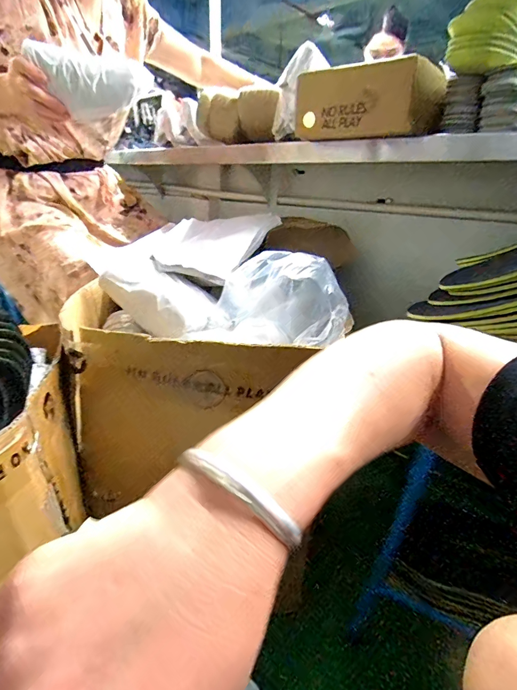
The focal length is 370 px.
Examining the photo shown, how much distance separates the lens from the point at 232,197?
1.09 meters

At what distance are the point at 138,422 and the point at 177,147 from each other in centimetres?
88.4

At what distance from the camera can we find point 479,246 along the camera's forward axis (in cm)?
77.9

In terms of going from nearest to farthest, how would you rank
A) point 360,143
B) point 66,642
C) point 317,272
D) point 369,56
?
point 66,642 → point 317,272 → point 360,143 → point 369,56

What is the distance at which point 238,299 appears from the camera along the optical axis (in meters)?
0.61

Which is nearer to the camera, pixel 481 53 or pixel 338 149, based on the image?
pixel 481 53

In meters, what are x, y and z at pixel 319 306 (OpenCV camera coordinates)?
(0.084, -0.053, 0.512)

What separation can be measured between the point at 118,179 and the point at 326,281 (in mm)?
836

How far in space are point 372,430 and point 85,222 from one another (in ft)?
3.19

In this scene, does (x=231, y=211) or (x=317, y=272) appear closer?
(x=317, y=272)

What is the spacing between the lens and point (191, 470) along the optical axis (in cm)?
13.1

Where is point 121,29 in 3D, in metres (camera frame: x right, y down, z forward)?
(-0.325, -0.749, 0.880)

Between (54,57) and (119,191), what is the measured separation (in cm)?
50.8

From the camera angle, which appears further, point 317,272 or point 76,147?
point 76,147

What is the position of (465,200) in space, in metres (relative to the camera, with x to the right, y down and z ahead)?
(0.405, -0.283, 0.724)

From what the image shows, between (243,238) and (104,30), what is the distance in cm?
60.6

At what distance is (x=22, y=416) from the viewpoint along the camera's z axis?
1.116 ft

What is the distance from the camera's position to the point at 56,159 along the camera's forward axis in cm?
86.7

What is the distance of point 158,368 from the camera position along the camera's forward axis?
44.5cm

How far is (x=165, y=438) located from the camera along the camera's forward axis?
0.48 metres

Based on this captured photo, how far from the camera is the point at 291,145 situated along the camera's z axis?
0.82 metres

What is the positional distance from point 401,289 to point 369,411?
0.90 meters

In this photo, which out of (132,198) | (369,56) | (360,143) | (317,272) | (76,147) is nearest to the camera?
(317,272)
